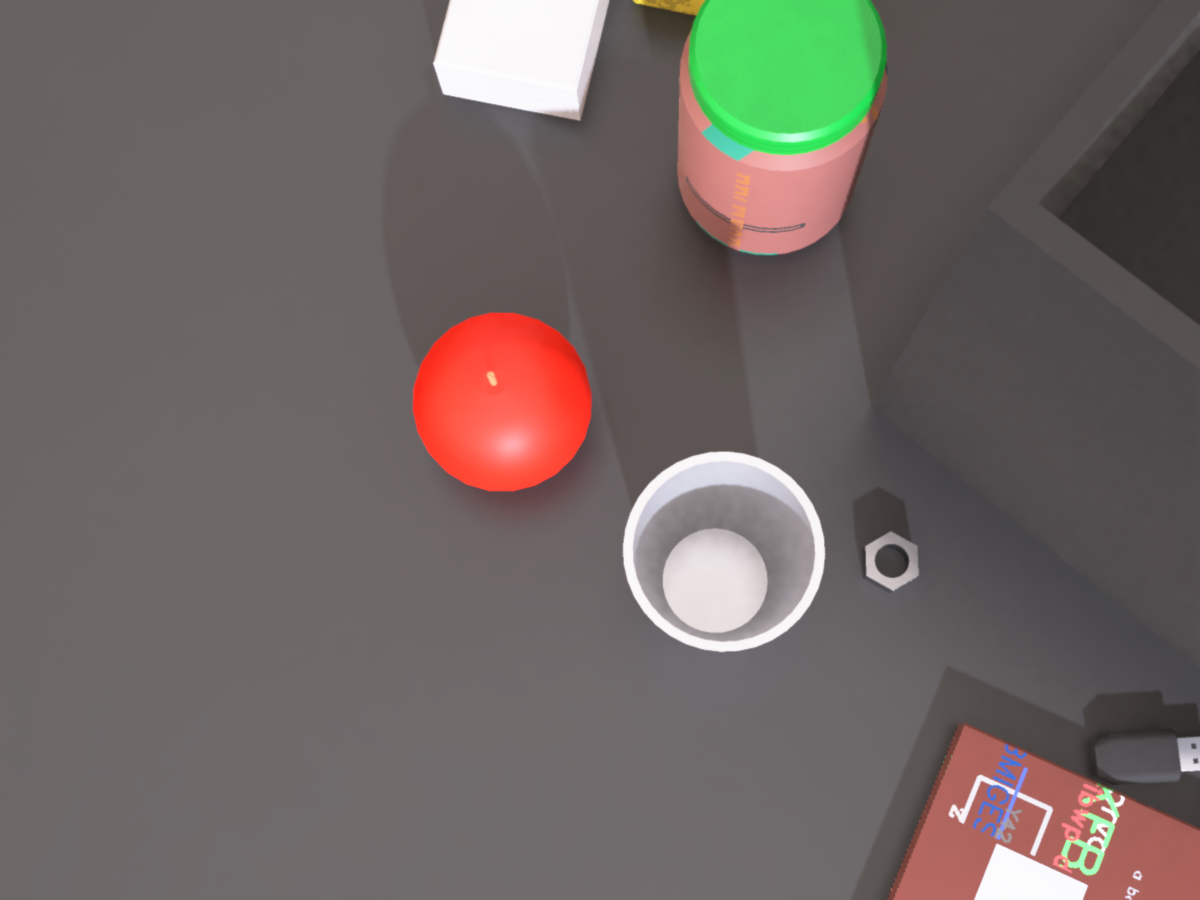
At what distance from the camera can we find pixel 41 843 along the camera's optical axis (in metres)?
0.578

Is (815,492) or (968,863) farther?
(815,492)

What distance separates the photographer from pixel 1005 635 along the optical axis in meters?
0.579

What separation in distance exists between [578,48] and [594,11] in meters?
0.017

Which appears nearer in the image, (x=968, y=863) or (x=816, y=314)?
(x=968, y=863)

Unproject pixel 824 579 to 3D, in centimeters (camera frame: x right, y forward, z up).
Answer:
(8.5, 58.6, -4.9)

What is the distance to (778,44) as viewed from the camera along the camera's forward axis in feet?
1.662

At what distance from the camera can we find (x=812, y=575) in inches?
19.55

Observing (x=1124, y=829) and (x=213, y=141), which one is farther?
(x=213, y=141)

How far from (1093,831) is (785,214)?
247mm

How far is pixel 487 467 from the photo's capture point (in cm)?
55.1

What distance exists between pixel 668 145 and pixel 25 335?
26.9cm

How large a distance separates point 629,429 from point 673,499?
0.248 ft

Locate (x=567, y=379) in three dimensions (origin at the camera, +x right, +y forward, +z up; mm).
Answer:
(-12, 553, 25)

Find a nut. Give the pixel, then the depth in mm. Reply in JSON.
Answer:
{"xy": [900, 546], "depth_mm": 577}

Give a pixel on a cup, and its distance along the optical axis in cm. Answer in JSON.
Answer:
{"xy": [724, 551], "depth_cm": 58.5}

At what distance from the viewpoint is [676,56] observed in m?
0.630

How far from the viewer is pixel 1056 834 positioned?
0.552m

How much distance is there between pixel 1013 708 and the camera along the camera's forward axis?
1.882ft
